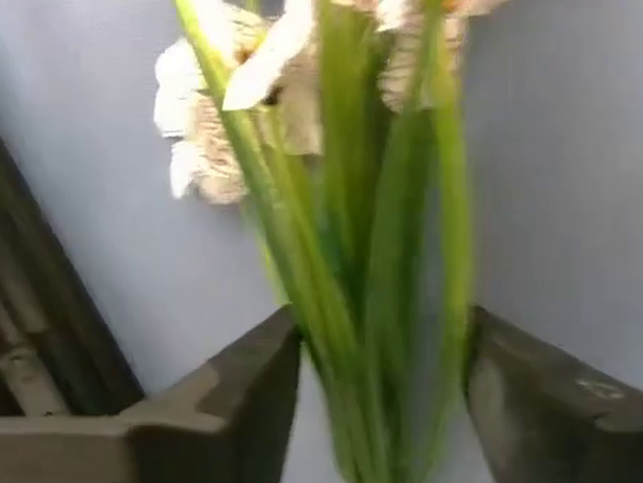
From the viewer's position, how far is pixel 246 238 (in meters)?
0.127

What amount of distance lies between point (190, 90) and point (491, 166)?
0.069 metres

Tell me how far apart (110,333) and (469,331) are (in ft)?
0.403

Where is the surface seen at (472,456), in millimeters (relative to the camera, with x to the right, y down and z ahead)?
(39, 55, 115)

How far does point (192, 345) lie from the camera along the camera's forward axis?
14.9 centimetres

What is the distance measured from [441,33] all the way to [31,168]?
0.148m

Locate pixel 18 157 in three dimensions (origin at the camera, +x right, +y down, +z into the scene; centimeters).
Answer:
(-10.4, -2.9, 16.0)

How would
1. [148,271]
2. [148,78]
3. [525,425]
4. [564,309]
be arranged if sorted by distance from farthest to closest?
1. [148,271]
2. [148,78]
3. [564,309]
4. [525,425]

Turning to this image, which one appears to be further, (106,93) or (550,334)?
(106,93)

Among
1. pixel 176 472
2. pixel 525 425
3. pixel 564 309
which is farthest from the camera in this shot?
pixel 564 309

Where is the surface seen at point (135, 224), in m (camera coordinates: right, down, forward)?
(-0.059, -0.005, 0.146)

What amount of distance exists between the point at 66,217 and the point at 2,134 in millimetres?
37

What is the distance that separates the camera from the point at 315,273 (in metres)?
0.090

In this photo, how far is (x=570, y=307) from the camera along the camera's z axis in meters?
0.097

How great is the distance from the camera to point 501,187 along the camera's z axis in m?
0.097

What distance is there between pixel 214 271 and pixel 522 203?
87mm

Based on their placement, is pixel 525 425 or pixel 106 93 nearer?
pixel 525 425

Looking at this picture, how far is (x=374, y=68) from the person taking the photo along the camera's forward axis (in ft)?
0.264

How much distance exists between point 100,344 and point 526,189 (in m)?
0.138

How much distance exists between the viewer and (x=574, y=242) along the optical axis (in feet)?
0.308

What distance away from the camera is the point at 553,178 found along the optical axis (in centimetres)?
9.3

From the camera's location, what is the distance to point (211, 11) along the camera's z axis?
91 millimetres

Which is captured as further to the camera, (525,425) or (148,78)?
(148,78)
